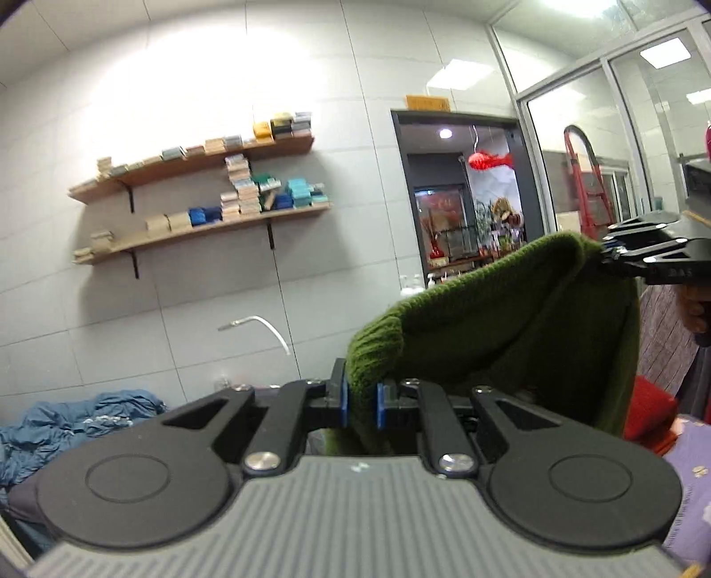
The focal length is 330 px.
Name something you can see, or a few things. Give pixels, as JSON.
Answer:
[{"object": "blue crumpled cloth", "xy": [66, 427]}, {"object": "doorway", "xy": [467, 192]}, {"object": "dark green knit garment", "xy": [497, 320]}]

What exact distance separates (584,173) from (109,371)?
3244mm

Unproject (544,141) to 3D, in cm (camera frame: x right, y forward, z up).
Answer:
(128.7, 187.6, 100.9)

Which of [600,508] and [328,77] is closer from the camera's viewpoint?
[600,508]

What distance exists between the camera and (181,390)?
1.319 m

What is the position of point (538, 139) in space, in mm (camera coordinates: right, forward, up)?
(1222, 1844, 1002)

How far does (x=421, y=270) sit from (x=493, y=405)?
1576 mm

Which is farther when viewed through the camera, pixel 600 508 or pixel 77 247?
pixel 77 247

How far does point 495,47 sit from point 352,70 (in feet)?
3.983

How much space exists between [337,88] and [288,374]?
1439mm

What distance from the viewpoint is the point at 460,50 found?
1.698m

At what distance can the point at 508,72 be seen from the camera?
1.803m

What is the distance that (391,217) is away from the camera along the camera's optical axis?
5.161ft

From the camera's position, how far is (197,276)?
1.323m

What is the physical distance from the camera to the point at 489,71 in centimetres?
176.8

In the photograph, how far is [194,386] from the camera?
134.0cm

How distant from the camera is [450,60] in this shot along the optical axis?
65.96 inches

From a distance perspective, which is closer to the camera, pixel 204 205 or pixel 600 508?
pixel 600 508
